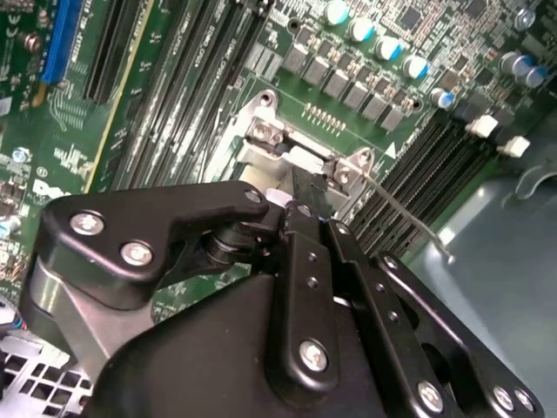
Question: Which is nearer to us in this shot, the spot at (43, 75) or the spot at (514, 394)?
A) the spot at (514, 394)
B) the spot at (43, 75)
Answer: A

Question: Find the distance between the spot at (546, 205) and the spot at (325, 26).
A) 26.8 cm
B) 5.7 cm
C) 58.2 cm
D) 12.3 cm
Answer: D

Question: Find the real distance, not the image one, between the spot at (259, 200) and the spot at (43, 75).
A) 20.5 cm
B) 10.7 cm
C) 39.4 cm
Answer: B

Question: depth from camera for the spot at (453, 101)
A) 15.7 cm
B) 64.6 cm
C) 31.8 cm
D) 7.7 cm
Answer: A

